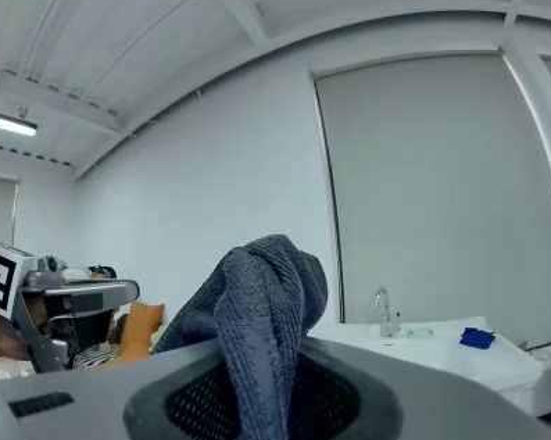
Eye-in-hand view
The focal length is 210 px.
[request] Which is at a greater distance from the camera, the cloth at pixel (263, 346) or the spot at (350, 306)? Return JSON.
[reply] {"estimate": "spot at (350, 306)"}
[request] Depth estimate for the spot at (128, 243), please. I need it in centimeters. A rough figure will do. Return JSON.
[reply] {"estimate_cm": 196}
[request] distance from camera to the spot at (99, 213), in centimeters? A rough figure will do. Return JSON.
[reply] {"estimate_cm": 237}
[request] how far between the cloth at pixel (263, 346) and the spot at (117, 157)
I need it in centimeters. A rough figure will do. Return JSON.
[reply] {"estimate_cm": 311}
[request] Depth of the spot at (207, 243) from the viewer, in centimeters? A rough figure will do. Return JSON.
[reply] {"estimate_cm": 148}
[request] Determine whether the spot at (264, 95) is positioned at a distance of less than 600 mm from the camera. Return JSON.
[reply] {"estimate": false}
